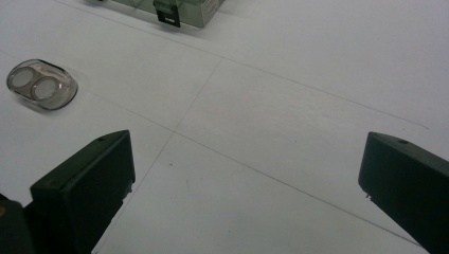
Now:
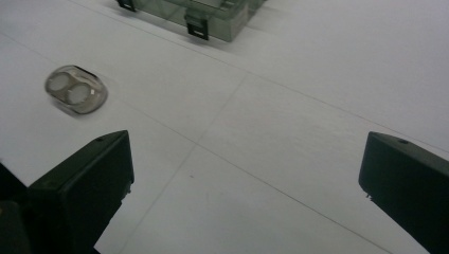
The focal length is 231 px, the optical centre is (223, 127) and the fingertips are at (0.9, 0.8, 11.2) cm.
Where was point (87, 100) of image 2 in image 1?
[56, 94]
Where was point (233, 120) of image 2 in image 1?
[209, 105]
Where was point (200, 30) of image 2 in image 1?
[171, 16]
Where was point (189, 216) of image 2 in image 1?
[170, 203]
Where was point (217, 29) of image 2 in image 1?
[188, 14]
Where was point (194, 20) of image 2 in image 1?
[163, 6]
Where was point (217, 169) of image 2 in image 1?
[196, 156]
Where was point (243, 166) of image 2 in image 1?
[221, 151]
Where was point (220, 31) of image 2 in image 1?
[192, 17]
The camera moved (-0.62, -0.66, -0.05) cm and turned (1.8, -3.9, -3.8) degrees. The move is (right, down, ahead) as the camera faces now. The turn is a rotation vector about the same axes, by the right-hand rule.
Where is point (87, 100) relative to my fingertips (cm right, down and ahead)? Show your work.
Match in image 1: (56, 94)
Lens distortion: small
Corrected for the turn = (56, 94) rotated by (-1.8, 3.9, 3.8) degrees = (82, 93)
Shift in y = 93 - 100 = -7 px, too small to triangulate
Depth ≈ 21.8 cm
Right of the camera ≈ -13.0 cm
Down from the camera ≈ -2.6 cm
From the fingertips = (right, down, depth) - fingertips = (-13.0, -2.6, 21.8) - (0.9, 0.8, 11.2) = (-13.9, -3.4, 10.6) cm
Is that point where the fingertips would close? no
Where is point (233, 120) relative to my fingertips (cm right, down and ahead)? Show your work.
Match in image 1: (209, 105)
Lens distortion: small
Corrected for the turn = (209, 105) rotated by (-1.8, 3.9, 3.8) degrees = (226, 112)
Shift in y = 112 - 120 = -8 px, too small to triangulate
Depth ≈ 21.1 cm
Right of the camera = (x - centre x) × depth / focal length = (233 - 223) × 21.1 / 231 = 0.9 cm
Down from the camera = (y - centre y) × depth / focal length = (120 - 127) × 21.1 / 231 = -0.6 cm
From the fingertips = (right, down, depth) - fingertips = (0.9, -0.6, 21.1) - (0.9, 0.8, 11.2) = (0.0, -1.4, 9.9) cm
Is that point where the fingertips would close? no
